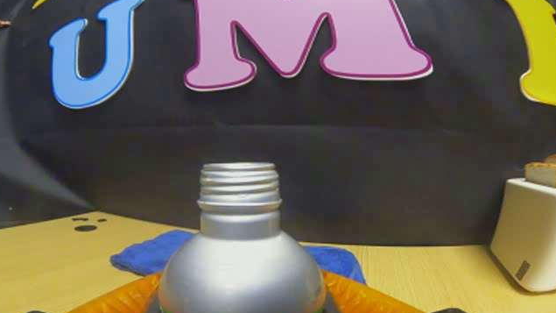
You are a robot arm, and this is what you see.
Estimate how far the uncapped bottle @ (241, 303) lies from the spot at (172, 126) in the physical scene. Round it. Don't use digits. Forty-three centimetres.
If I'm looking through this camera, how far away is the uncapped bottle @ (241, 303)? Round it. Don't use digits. Eight centimetres.
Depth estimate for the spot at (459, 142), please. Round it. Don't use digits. Thirty-six centimetres.
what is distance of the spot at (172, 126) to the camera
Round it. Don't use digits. Forty-six centimetres.
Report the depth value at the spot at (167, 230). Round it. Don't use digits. Fifty centimetres.
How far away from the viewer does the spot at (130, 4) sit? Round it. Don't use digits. Forty-two centimetres.
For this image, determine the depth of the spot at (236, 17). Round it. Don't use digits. Thirty-nine centimetres.
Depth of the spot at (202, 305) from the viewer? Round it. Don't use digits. Eight centimetres.
